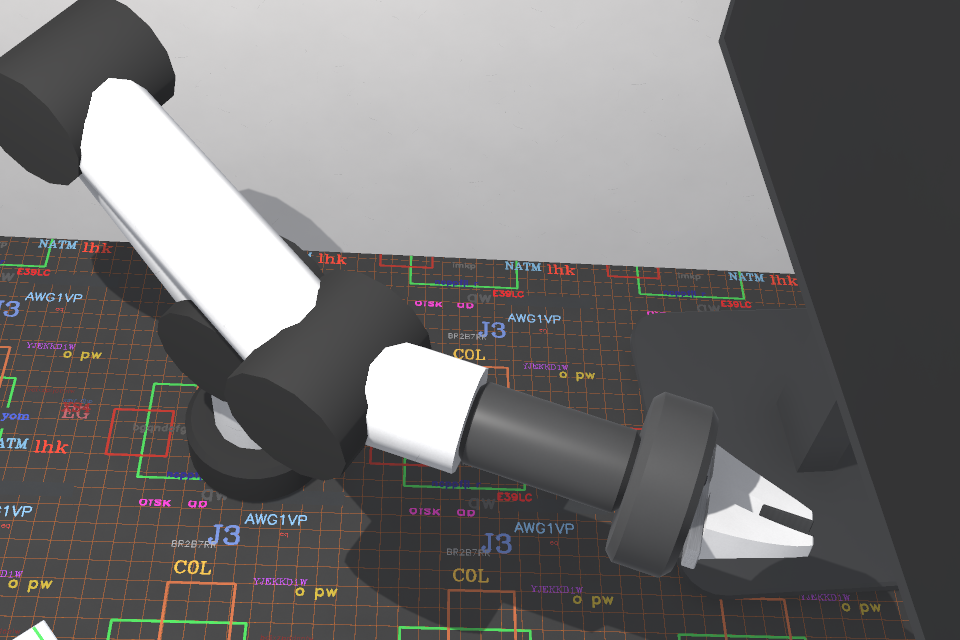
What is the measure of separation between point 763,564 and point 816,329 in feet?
0.492

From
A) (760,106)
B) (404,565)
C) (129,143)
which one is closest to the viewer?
(129,143)

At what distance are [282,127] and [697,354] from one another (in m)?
0.392

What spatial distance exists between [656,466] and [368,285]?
15.8 cm

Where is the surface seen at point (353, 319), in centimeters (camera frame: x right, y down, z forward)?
(-5.8, 0.0, 57.3)

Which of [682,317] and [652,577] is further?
[682,317]

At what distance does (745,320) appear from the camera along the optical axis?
2.953ft

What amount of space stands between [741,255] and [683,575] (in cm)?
45.4

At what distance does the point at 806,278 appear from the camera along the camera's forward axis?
2.535 feet

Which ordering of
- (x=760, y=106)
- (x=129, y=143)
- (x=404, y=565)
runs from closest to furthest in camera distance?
1. (x=129, y=143)
2. (x=404, y=565)
3. (x=760, y=106)

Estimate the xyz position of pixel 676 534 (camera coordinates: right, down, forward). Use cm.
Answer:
(8.4, 9.2, 53.7)

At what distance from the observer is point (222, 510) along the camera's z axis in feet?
2.568

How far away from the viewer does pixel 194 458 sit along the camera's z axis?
781 mm

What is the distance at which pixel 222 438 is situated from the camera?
77.4cm

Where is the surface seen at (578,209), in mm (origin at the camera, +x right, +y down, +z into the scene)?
(87, -97, 1108)

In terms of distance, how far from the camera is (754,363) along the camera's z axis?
0.877 meters

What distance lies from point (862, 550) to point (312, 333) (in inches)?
16.28

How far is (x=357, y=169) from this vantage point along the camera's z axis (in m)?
1.066

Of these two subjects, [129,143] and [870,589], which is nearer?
[129,143]

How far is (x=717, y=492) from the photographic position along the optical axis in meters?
0.579

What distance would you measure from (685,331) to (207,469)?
1.130 ft

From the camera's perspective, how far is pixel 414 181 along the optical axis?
1.078 metres

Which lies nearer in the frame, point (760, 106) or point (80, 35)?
point (80, 35)
